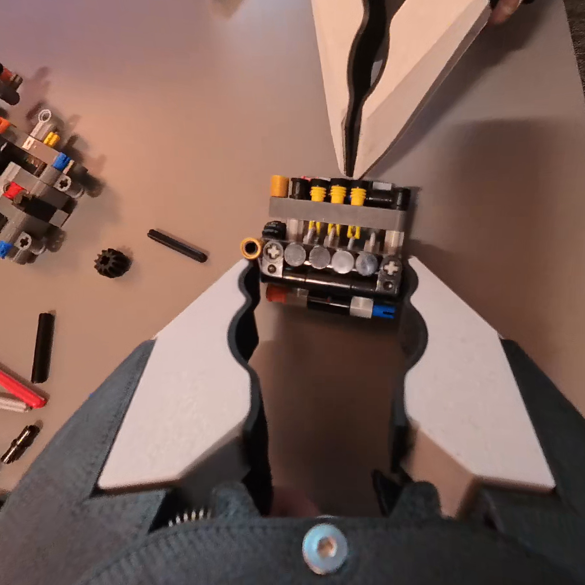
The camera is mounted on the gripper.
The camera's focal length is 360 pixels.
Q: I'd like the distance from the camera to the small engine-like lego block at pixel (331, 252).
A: 12.8 cm
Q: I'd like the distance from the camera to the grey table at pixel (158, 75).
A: 20.7 cm
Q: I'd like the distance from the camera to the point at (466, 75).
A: 16.5 cm
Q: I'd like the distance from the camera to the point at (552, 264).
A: 13.6 cm
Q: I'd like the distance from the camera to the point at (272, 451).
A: 14.4 cm
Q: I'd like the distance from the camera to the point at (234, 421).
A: 7.2 cm
